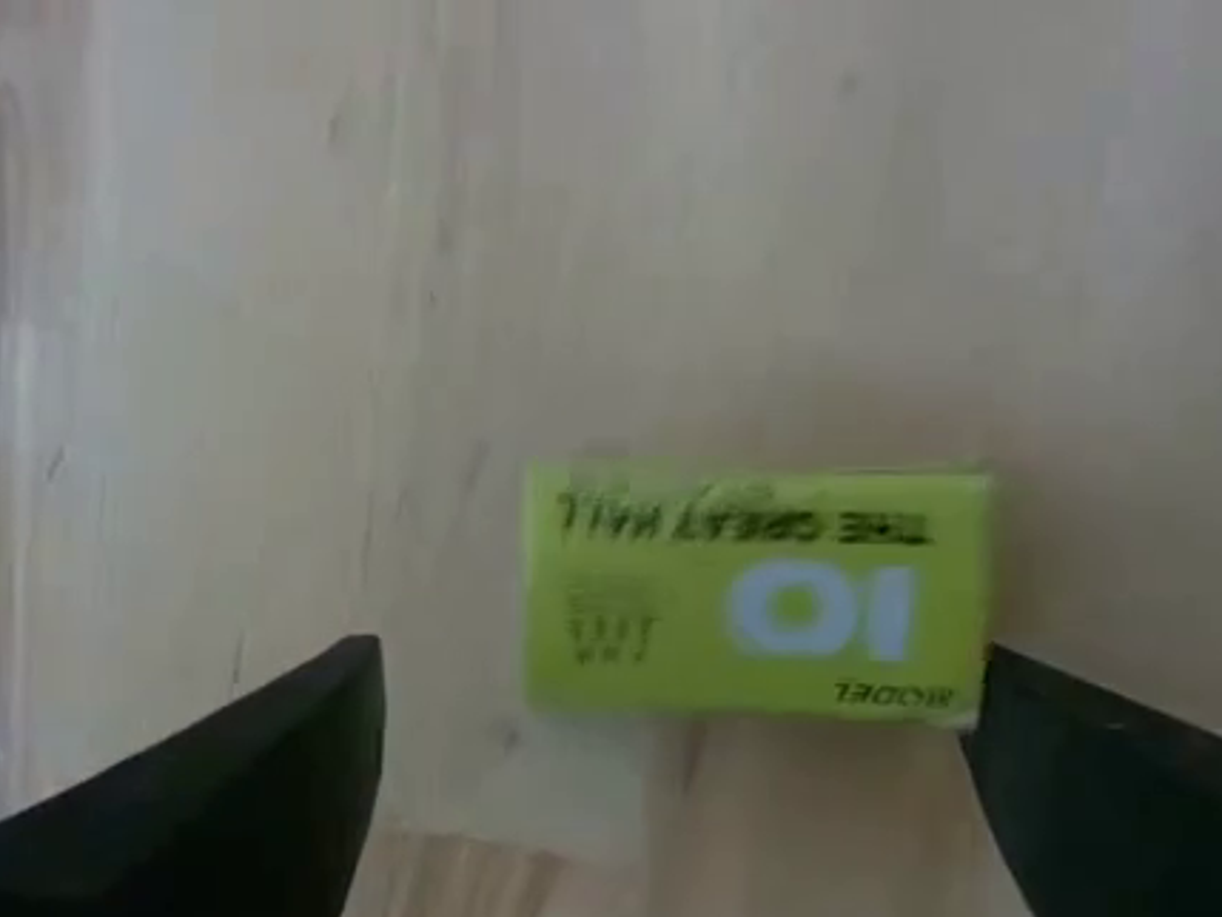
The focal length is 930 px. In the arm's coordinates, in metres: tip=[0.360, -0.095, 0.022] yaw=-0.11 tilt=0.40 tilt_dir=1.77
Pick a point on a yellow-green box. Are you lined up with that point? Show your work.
Yellow-green box: at (756, 596)
Spot straight below the gripper: (677, 681)
Gap right in the picture ~ 0.009 m
Gap up in the picture ~ 0.010 m
Picture right, in the arm's axes = (cos(yaw), sin(yaw)) = (cos(-0.11), sin(-0.11)) = (0.994, -0.110)
Picture up, in the arm's axes = (-sin(yaw), cos(yaw)) = (0.110, 0.994)
Move = gap right * picture right + gap up * picture up = 0.009 * (0.994, -0.110) + 0.010 * (0.110, 0.994) = (0.010, 0.009) m
Target = tip + move = (0.360, -0.095) + (0.010, 0.009) = (0.370, -0.086) m
Length of the move = sqrt(0.010**2 + 0.009**2) = 0.013 m
Lined up (within 0.02 m)? 0.013 < 0.02, so yes
